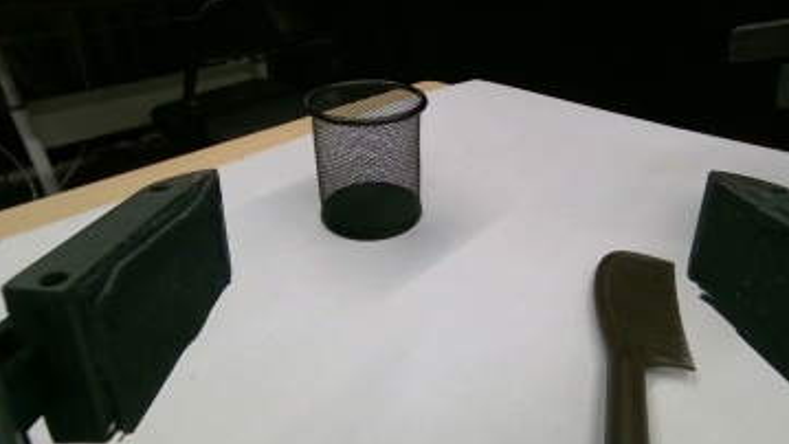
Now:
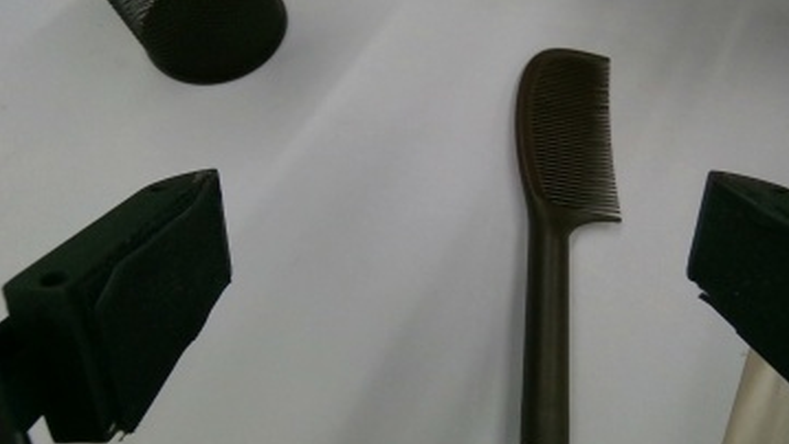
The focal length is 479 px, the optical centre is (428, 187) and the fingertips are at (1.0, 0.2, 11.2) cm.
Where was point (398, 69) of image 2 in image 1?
[501, 249]
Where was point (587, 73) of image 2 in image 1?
[655, 267]
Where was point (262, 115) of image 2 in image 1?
[391, 263]
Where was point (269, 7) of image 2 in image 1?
[411, 204]
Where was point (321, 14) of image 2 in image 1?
[447, 213]
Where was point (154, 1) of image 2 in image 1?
[339, 188]
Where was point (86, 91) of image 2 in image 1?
[271, 232]
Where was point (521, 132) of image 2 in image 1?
[600, 296]
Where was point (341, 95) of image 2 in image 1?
[454, 259]
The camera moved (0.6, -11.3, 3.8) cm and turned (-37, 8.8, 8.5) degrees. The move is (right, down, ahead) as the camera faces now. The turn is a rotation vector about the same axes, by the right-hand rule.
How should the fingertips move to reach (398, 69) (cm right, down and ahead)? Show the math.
Match in image 1: (501, 249)
Lens distortion: small
Without the rotation = (501, 249) rotated by (37, -8.8, -8.5) degrees = (413, -91)
Parallax in y = -91 - 69 = -160 px
Pixels from centre = -91 - 187 = -278 px
Depth = (focal length · move down - pixels from centre · move ahead) / parallax = (479 · (-11.3) - (-278) · 3.8) / (-160) = (-5412.7 - (-1056.4)) / (-160) = -4356.3 / (-160) = 27.2 cm
Right of the camera = (x - centre x) · depth / focal length = (398 - 428) · 27.2 / 479 = -1.7 cm
Down from the camera = (y - centre y) · depth / focal length = (69 - 187) · 27.2 / 479 = -6.7 cm
Offset = (right, down, depth) - fingertips = (-1.7, -6.7, 27.2) - (1.0, 0.2, 11.2) = (-2.7, -6.9, 16.0) cm
Is that point where the fingertips would close? no
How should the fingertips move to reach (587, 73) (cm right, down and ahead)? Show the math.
Match in image 1: (655, 267)
Lens distortion: small
Without the rotation = (655, 267) rotated by (37, -8.8, -8.5) degrees = (577, -91)
Parallax in y = -91 - 73 = -164 px
Pixels from centre = -91 - 187 = -278 px
Depth = (focal length · move down - pixels from centre · move ahead) / parallax = (479 · (-11.3) - (-278) · 3.8) / (-164) = (-5412.7 - (-1056.4)) / (-164) = -4356.3 / (-164) = 26.6 cm
Right of the camera = (x - centre x) · depth / focal length = (587 - 428) · 26.6 / 479 = 8.8 cm
Down from the camera = (y - centre y) · depth / focal length = (73 - 187) · 26.6 / 479 = -6.3 cm
Offset = (right, down, depth) - fingertips = (8.8, -6.3, 26.6) - (1.0, 0.2, 11.2) = (7.8, -6.5, 15.4) cm
Is that point where the fingertips would close? no
